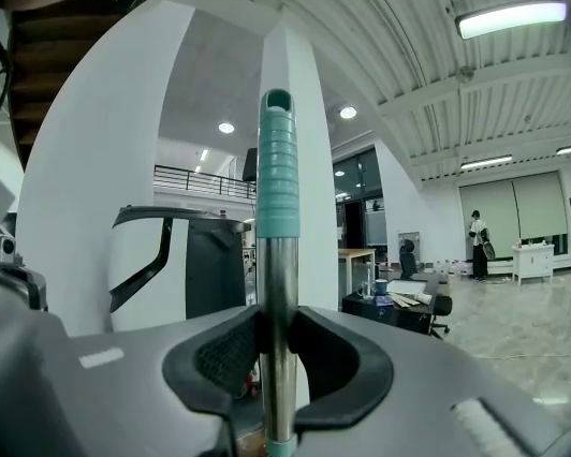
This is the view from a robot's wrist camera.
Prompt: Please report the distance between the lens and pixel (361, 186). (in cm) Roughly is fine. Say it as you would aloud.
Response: Six hundred twenty-nine centimetres

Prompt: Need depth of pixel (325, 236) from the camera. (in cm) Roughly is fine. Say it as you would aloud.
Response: Fifty-four centimetres

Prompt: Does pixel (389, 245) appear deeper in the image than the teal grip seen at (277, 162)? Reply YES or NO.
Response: YES

